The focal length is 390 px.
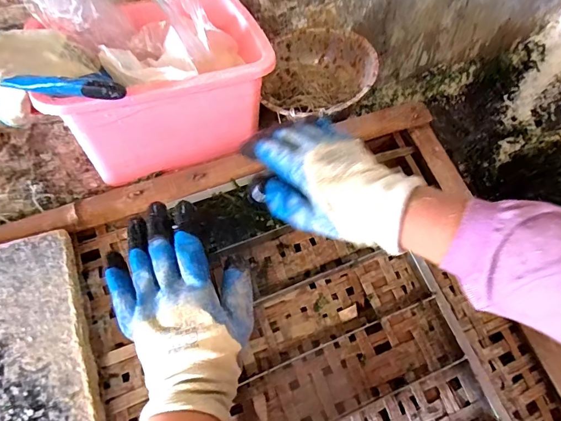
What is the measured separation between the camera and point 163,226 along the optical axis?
14.36 inches

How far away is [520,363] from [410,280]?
13.9 centimetres

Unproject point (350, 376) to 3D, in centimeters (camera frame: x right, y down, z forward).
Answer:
(7.0, 16.2, 37.5)

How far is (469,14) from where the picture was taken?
780 millimetres

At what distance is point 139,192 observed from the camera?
1.457 feet

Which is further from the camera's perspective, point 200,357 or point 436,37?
point 436,37

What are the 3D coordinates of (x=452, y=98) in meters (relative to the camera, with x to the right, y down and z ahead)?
(0.387, -0.250, 0.841)

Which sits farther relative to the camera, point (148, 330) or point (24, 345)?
point (24, 345)

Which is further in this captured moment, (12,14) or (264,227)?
(12,14)

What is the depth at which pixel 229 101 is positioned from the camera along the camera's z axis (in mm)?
501

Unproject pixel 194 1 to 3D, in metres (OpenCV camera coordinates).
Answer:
(-0.094, -0.233, 0.440)

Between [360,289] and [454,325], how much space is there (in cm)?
10.0

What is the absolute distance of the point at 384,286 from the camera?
1.344 feet

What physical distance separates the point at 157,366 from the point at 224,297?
7.7cm

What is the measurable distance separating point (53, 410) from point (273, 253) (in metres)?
0.24

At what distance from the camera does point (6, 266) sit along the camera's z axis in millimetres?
392

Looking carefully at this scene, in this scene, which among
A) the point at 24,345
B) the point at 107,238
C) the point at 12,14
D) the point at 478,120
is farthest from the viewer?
the point at 478,120

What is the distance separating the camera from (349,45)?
649 millimetres

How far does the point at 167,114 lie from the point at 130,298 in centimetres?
23.7

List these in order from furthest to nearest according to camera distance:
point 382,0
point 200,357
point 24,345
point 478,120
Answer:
1. point 478,120
2. point 382,0
3. point 24,345
4. point 200,357

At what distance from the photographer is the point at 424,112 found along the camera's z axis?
48.5 cm

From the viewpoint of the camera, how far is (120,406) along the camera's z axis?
370mm

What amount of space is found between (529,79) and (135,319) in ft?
3.13
